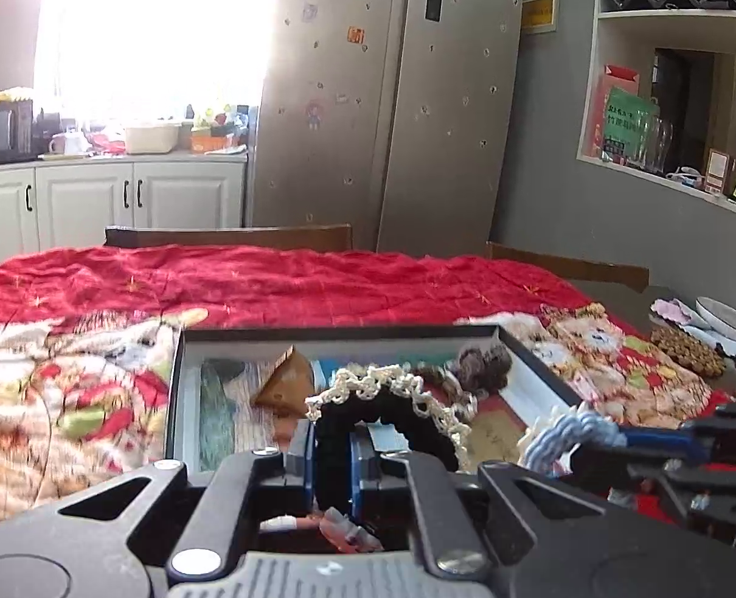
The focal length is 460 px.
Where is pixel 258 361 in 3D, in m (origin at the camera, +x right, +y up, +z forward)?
(-0.095, -0.054, 0.384)

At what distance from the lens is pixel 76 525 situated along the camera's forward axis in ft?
0.193

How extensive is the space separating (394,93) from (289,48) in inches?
14.87

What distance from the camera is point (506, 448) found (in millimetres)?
328

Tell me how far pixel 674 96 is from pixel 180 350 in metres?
1.672

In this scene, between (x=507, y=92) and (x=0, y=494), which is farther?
(x=507, y=92)

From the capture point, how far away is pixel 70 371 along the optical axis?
1.084 ft

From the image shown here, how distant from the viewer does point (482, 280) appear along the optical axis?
705mm

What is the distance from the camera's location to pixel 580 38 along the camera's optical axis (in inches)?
49.11

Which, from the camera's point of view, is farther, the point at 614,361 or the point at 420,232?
the point at 420,232

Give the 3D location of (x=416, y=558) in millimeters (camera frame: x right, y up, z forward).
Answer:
(8, -38, 59)

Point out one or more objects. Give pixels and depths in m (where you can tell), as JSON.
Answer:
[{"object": "blue scrunchie", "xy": [561, 438], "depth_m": 0.171}, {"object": "plate", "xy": [735, 319]}, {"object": "shallow dark-rimmed tray", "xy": [336, 334], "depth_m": 0.408}]

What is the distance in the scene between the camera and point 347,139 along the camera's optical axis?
1.426m

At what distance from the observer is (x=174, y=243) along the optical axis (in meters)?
0.754

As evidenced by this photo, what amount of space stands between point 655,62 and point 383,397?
1722 millimetres

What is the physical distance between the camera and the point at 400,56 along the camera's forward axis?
4.455ft

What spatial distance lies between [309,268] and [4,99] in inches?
67.07

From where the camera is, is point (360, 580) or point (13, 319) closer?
point (360, 580)
